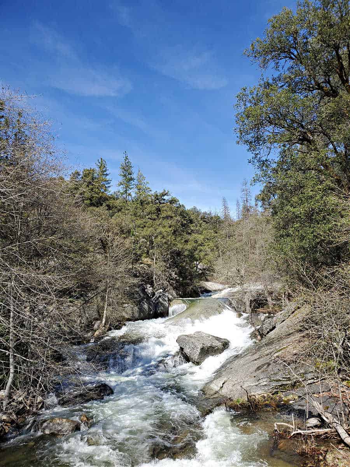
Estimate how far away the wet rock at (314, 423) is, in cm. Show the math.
Edges: (306, 422), (321, 422)
Physical size ≈ 34.4 cm
Size in pixels = 321 - 306 = 15 px
Focal length ≈ 250 px
Depth = focal length · physical size / size in pixels = 250 · 34.4 / 15 = 573.3 cm
